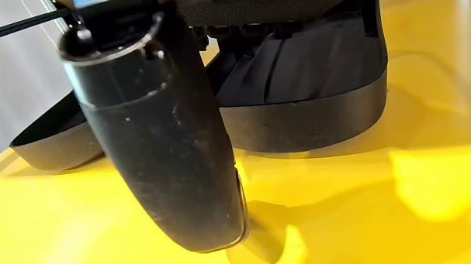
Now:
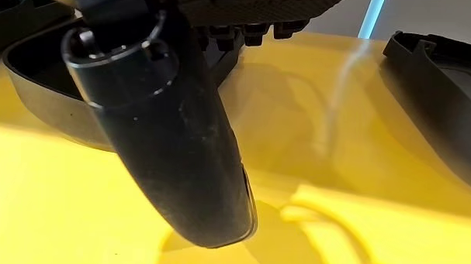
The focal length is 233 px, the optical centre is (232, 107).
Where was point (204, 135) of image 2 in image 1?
on the gripper
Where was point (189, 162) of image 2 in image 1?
on the gripper
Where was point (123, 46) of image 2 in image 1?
on the gripper
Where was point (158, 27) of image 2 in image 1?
on the gripper
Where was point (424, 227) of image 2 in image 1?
out of view
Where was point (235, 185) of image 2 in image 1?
on the gripper
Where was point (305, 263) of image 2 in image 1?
out of view
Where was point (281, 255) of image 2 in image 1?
out of view
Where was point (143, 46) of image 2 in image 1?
on the gripper
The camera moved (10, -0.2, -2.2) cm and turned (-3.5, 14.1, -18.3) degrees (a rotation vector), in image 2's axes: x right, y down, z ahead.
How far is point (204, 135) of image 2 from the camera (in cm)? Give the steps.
Same point in image 1: it moves with the camera, so can't triangulate
Depth: about 6.1 cm
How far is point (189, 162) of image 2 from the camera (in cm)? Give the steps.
Same point in image 1: it moves with the camera, so can't triangulate
Depth: about 6.3 cm
